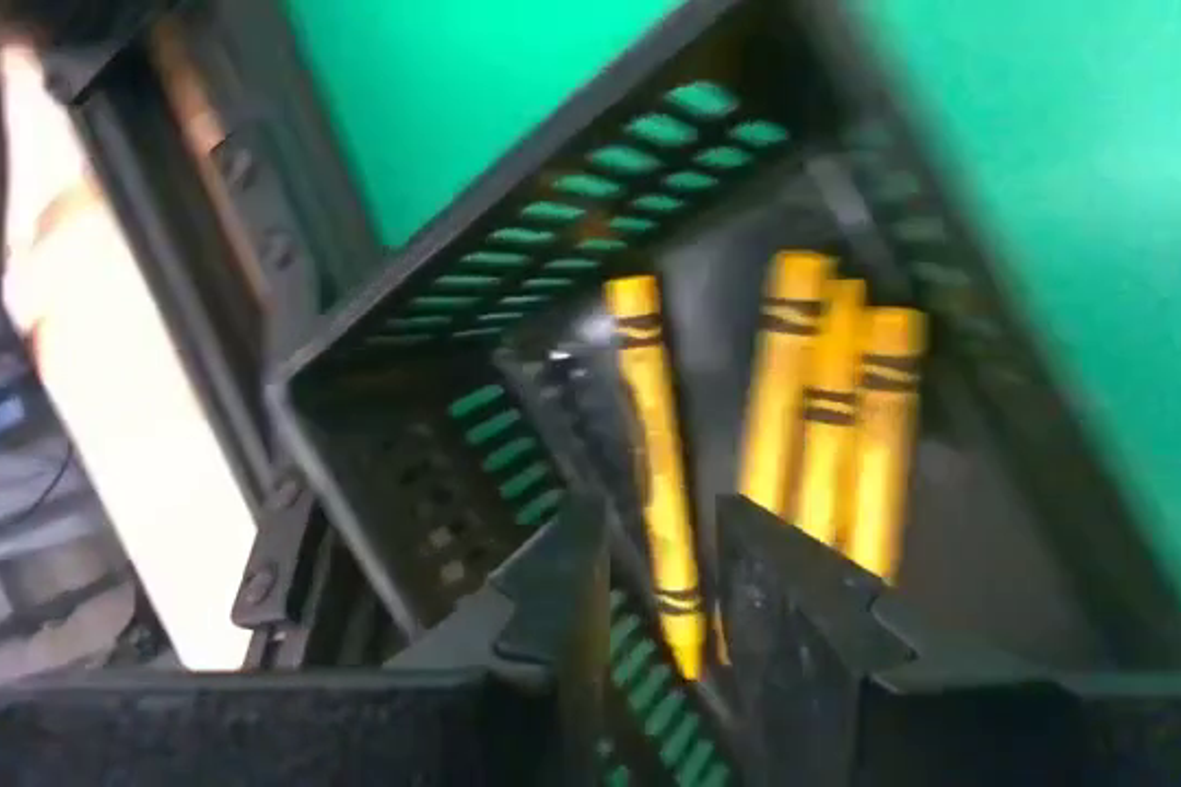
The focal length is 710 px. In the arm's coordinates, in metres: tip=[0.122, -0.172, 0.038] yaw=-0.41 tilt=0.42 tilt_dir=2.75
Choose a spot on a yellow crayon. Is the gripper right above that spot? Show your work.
Yellow crayon: pixel (633, 302)
Going straight down, the gripper lands at: (734, 423)
Gap right in the image ~ -0.022 m
Gap up in the image ~ 0.024 m
Image right, in the arm's axes = (cos(yaw), sin(yaw)) = (cos(-0.41), sin(-0.41)) = (0.917, -0.399)
Image up, in the arm's axes = (-sin(yaw), cos(yaw)) = (0.399, 0.917)
Move = gap right * image right + gap up * image up = -0.022 * (0.917, -0.399) + 0.024 * (0.399, 0.917) = (-0.011, 0.031) m
New position = tip + move = (0.122, -0.172) + (-0.011, 0.031) = (0.111, -0.141) m
Length of the move = sqrt((-0.011)**2 + 0.031**2) = 0.033 m
Lined up (within 0.02 m)? 0.033 >= 0.02, so no
